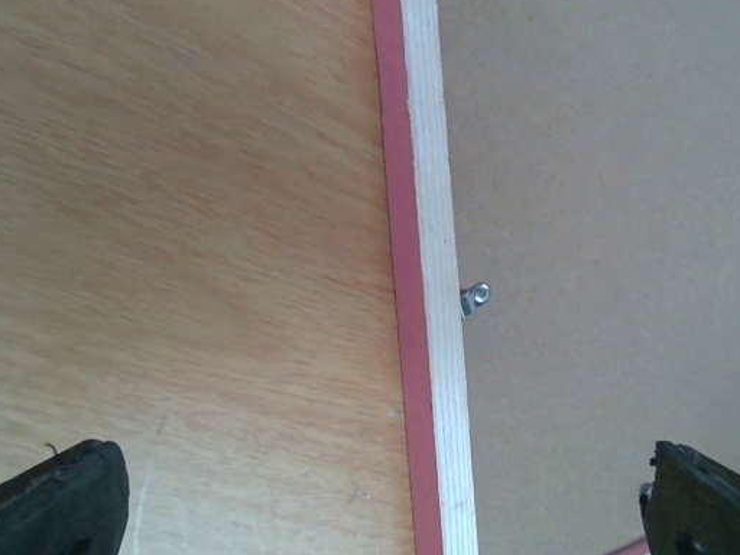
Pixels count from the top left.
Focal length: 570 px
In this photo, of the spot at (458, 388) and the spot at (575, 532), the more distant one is the spot at (575, 532).
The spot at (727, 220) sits 28.0 centimeters from the camera.
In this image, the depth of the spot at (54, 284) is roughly 15.4 centimeters.
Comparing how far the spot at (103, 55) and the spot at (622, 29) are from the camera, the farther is the spot at (622, 29).
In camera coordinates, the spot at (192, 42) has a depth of 16.9 centimeters.
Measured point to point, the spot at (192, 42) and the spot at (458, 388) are 14.2 centimeters apart.
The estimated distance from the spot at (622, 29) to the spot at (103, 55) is 21.0 centimeters.
